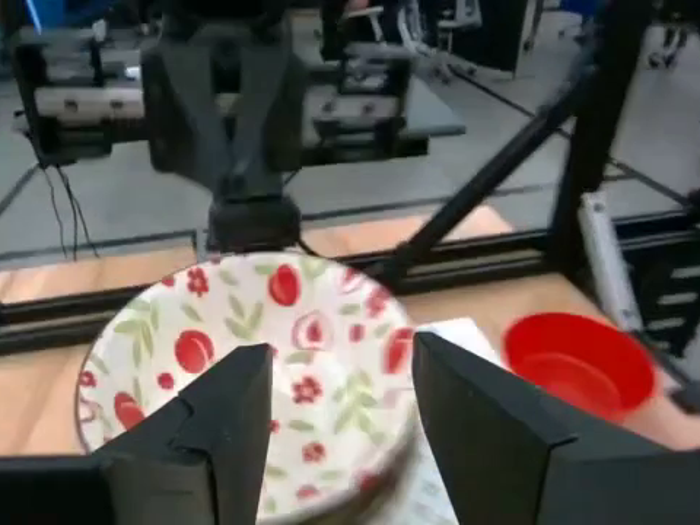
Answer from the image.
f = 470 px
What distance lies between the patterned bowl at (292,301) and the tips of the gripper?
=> About 3.4 in from the patterned bowl at (292,301).
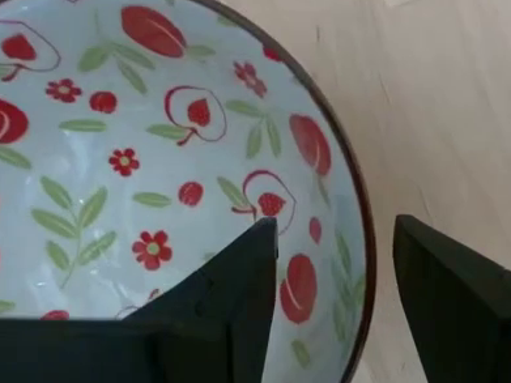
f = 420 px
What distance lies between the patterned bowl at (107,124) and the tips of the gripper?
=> About 2.9 in from the patterned bowl at (107,124).
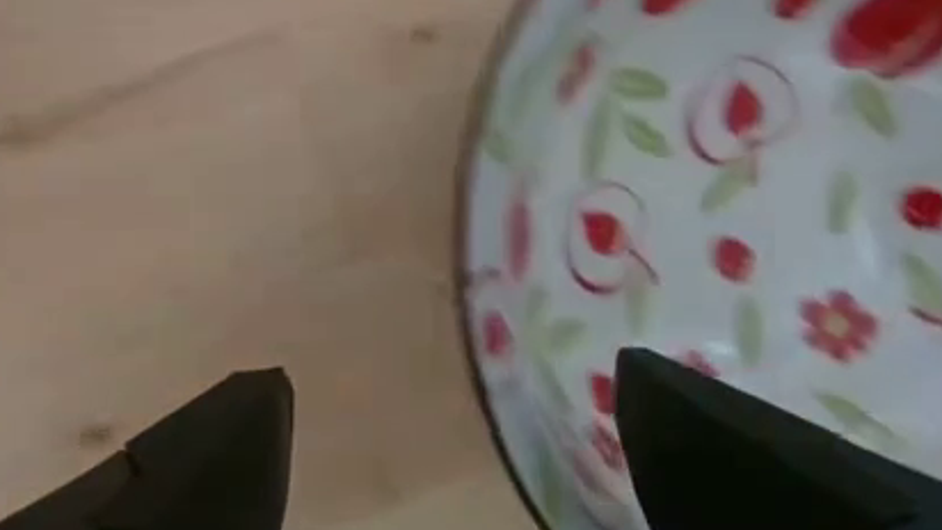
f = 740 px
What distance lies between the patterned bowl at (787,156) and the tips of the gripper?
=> About 3.0 in from the patterned bowl at (787,156).
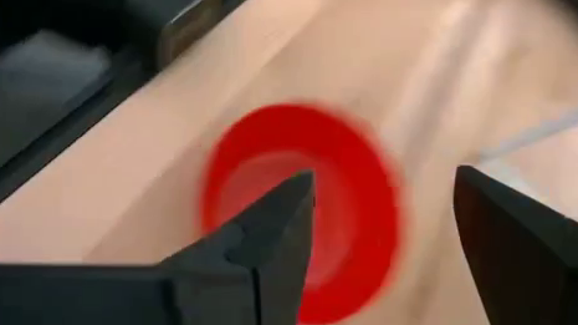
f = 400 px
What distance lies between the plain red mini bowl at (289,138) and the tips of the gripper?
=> About 6.3 in from the plain red mini bowl at (289,138).
